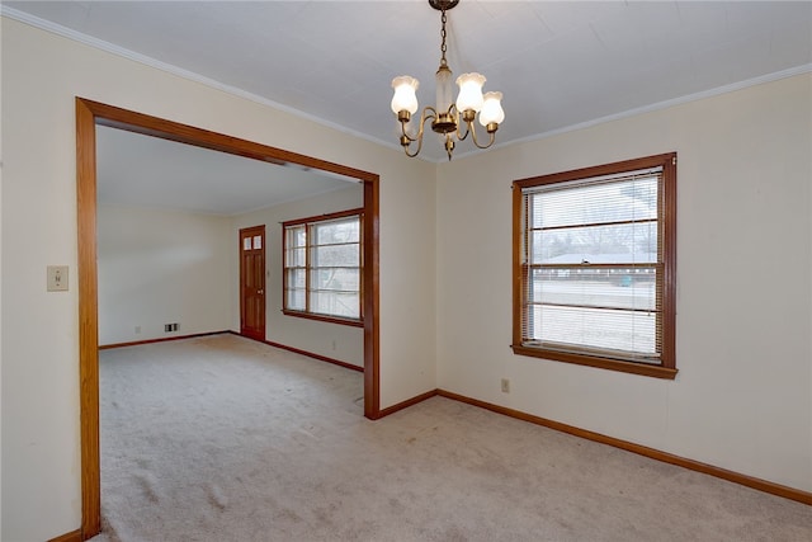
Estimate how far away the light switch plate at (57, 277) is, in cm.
180.7
